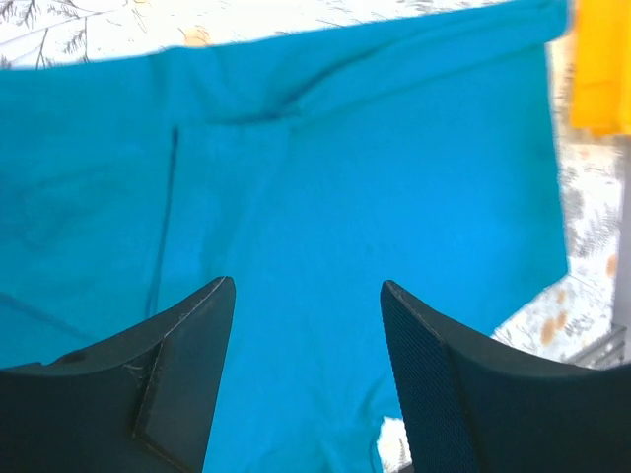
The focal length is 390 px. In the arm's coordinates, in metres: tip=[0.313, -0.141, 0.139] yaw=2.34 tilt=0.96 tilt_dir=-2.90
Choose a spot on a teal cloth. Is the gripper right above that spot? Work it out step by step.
Teal cloth: pixel (316, 167)
Going straight down, the gripper lands at: (199, 254)
Gap right in the picture ≈ 0.090 m
Gap up in the picture ≈ 0.059 m
Picture right, in the arm's axes = (cos(yaw), sin(yaw)) = (cos(2.34), sin(2.34)) = (-0.696, 0.718)
Picture up, in the arm's axes = (-sin(yaw), cos(yaw)) = (-0.718, -0.696)
Move = gap right × picture right + gap up × picture up = 0.090 × (-0.696, 0.718) + 0.059 × (-0.718, -0.696) = (-0.105, 0.024) m
Goal = tip + move = (0.313, -0.141) + (-0.105, 0.024) = (0.208, -0.117) m
Distance to move = √((-0.105)² + 0.024²) = 0.108 m
Lined up (within 0.02 m)? 0.108 ≥ 0.02, so no
